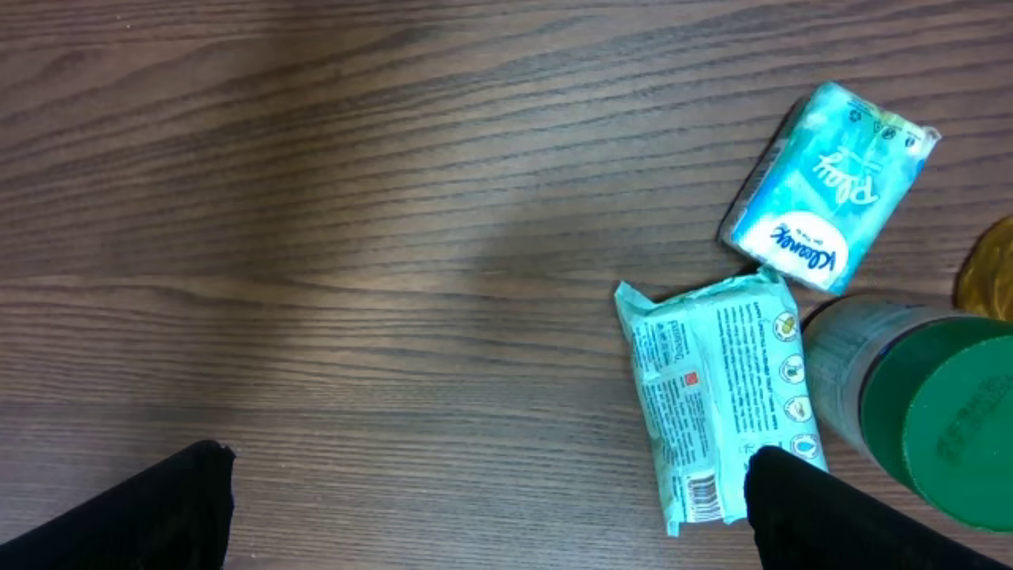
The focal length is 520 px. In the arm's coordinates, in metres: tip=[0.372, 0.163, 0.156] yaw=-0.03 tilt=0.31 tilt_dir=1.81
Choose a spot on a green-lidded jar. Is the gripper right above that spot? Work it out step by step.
Green-lidded jar: at (909, 363)
Where the gripper would land: (531, 311)
Gap right in the picture ≈ 0.128 m
Gap up in the picture ≈ 0.000 m
Picture right, in the arm's axes = (cos(yaw), sin(yaw)) = (cos(-0.03), sin(-0.03)) = (1.000, -0.030)
Picture up, in the arm's axes = (-sin(yaw), cos(yaw)) = (0.030, 1.000)
Move = gap right × picture right + gap up × picture up = 0.128 × (1.000, -0.030) + 0.000 × (0.030, 1.000) = (0.128, -0.004) m
New position = tip + move = (0.372, 0.163) + (0.128, -0.004) = (0.500, 0.159) m
Length of the move = √(0.128² + (-0.004)²) = 0.128 m
Lined up (within 0.02 m)? 0.128 ≥ 0.02, so no
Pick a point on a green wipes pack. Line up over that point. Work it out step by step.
Green wipes pack: at (716, 342)
Where the gripper would land: (531, 311)
Gap right in the picture ≈ 0.080 m
Gap up in the picture ≈ -0.007 m
Picture right, in the arm's axes = (cos(yaw), sin(yaw)) = (cos(-0.03), sin(-0.03)) = (1.000, -0.030)
Picture up, in the arm's axes = (-sin(yaw), cos(yaw)) = (0.030, 1.000)
Move = gap right × picture right + gap up × picture up = 0.080 × (1.000, -0.030) + (-0.007) × (0.030, 1.000) = (0.080, -0.009) m
New position = tip + move = (0.372, 0.163) + (0.080, -0.009) = (0.452, 0.154) m
Length of the move = √(0.080² + (-0.009)²) = 0.081 m
Already lined up (within 0.02 m)? 0.081 ≥ 0.02, so no
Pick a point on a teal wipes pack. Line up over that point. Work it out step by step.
Teal wipes pack: at (831, 179)
Where the gripper would land: (531, 311)
Gap right in the picture ≈ 0.122 m
Gap up in the picture ≈ 0.063 m
Picture right, in the arm's axes = (cos(yaw), sin(yaw)) = (cos(-0.03), sin(-0.03)) = (1.000, -0.030)
Picture up, in the arm's axes = (-sin(yaw), cos(yaw)) = (0.030, 1.000)
Move = gap right × picture right + gap up × picture up = 0.122 × (1.000, -0.030) + 0.063 × (0.030, 1.000) = (0.124, 0.059) m
New position = tip + move = (0.372, 0.163) + (0.124, 0.059) = (0.496, 0.222) m
Length of the move = √(0.124² + 0.059²) = 0.137 m
Already lined up (within 0.02 m)? 0.137 ≥ 0.02, so no
